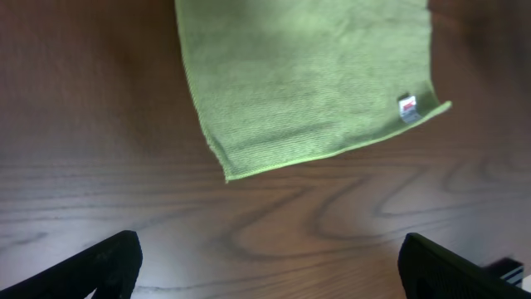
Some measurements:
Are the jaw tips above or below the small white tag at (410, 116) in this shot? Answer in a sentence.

The jaw tips appear below the small white tag at (410, 116) in the shot.

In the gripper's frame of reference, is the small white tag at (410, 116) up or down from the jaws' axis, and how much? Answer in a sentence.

In the end effector's frame, the vertical correction needed to align with the small white tag at (410, 116) is 3.5 cm down.

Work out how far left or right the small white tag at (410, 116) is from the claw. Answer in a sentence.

For the fingers to line up with the small white tag at (410, 116), the hand should shift 17.3 cm right.

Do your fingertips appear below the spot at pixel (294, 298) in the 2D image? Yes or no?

No.

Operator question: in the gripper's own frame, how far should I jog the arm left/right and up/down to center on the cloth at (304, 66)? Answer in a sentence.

The alignment correction needed for the cloth at (304, 66) in gripper coordinates is 3.6 cm right and 2.9 cm up.

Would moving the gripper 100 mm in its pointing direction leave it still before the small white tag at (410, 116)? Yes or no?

Yes.

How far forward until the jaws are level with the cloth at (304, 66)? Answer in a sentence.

Along the tool axis, the cloth at (304, 66) sits beyond the tool tip by 20.2 cm.

